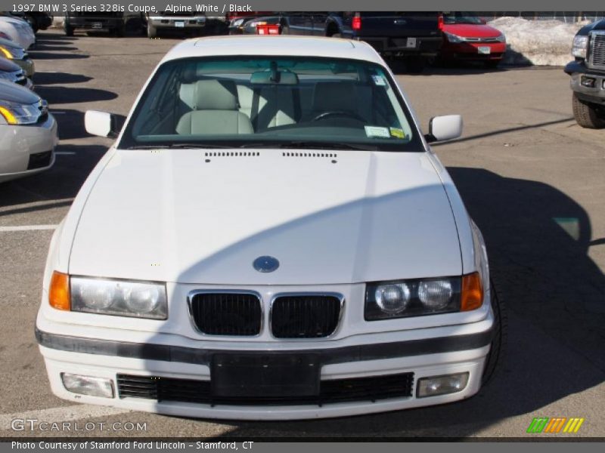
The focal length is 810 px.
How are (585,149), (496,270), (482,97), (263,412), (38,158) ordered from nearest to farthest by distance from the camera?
(263,412)
(496,270)
(38,158)
(585,149)
(482,97)

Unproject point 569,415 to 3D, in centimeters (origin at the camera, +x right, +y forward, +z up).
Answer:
(126, 382, -89)

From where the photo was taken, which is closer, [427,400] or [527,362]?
[427,400]

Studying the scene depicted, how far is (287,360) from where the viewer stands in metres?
3.16

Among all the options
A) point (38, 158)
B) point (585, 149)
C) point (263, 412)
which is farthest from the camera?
point (585, 149)

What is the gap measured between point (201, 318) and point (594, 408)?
1.98 meters

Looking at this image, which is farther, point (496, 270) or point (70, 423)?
point (496, 270)

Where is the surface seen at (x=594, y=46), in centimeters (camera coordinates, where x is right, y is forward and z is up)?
(384, 1068, 237)

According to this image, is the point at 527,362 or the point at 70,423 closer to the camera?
the point at 70,423

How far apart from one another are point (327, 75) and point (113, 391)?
101 inches

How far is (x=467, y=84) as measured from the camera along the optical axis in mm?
17031

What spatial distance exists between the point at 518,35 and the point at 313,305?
67.3 feet

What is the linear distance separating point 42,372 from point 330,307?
1.77 metres

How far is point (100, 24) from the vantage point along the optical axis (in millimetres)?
28812

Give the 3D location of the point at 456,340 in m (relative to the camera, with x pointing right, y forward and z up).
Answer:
(0.62, 3.29, -0.46)

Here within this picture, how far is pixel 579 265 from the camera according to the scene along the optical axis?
5910mm

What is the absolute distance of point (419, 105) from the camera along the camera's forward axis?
45.8 ft

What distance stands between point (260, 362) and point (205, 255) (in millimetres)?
498

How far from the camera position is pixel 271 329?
10.5ft

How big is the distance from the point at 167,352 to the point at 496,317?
5.19ft

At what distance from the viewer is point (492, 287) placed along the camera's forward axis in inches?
158

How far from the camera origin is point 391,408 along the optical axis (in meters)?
3.30

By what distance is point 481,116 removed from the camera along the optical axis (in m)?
12.8
